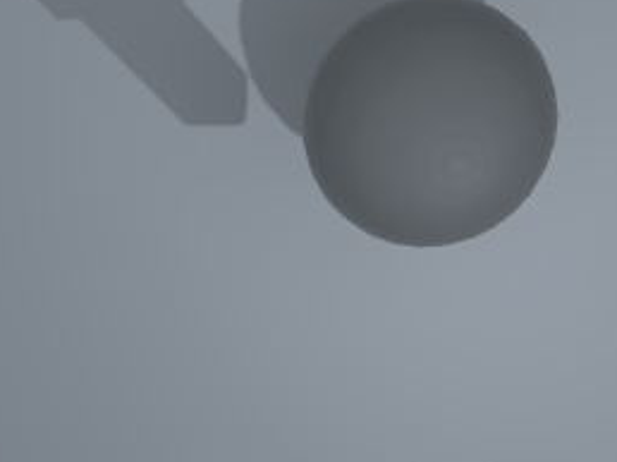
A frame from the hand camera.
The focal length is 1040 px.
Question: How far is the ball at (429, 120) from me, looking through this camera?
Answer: 20.1 cm

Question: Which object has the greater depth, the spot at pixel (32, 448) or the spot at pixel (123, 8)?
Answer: the spot at pixel (32, 448)

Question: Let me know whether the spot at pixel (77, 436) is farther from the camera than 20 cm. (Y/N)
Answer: Y

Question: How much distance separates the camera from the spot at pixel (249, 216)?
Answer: 25.9 cm

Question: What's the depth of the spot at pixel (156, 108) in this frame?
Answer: 24.5 cm

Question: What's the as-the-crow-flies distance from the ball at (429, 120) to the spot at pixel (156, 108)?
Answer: 7.3 cm

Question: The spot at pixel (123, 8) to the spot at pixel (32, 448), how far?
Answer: 12.3 cm

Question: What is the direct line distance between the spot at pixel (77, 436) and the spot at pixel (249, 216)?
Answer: 8.0 cm

